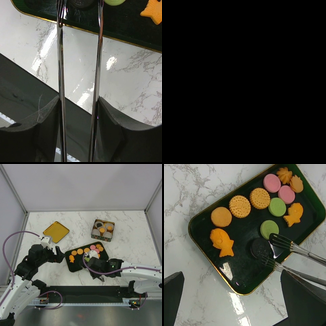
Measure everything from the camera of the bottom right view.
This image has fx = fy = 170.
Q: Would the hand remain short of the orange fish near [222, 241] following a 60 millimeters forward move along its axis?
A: yes
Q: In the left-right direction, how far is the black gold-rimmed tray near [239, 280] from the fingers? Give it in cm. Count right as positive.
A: +1.5
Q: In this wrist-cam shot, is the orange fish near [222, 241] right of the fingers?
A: no
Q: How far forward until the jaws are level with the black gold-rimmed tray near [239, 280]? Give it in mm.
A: 100
